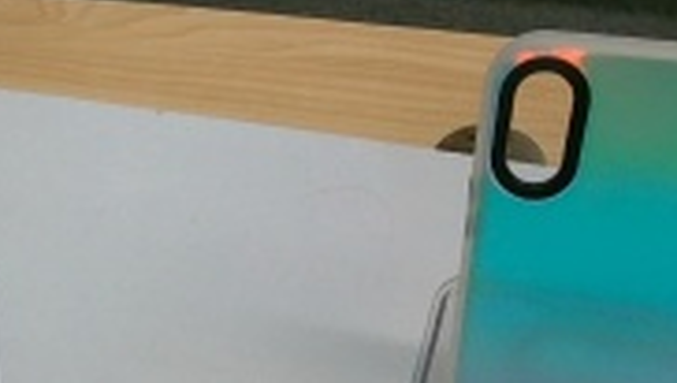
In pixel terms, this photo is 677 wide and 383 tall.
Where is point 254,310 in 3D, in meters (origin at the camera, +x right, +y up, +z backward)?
(-0.032, -0.045, -0.300)

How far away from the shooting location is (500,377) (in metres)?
0.210

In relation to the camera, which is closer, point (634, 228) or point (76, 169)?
point (634, 228)

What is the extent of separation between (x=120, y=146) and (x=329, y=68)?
113 mm

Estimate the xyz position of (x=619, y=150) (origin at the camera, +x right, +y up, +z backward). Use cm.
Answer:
(6.1, 0.9, -18.1)

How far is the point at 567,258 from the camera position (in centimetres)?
19.5

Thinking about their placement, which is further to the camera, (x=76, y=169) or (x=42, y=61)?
(x=42, y=61)

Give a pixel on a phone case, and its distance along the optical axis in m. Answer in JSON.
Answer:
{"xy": [637, 310], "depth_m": 0.196}

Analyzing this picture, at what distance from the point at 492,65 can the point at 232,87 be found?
0.801ft

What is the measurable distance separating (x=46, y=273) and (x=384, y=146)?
149mm

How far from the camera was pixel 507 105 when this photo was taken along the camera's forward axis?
0.601 ft

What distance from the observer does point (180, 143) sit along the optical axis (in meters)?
0.359

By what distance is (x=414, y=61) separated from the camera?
1.341ft

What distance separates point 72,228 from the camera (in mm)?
333

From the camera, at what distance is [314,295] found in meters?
0.302

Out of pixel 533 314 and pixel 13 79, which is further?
pixel 13 79

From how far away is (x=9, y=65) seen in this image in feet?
1.439

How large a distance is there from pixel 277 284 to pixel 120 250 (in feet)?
0.224
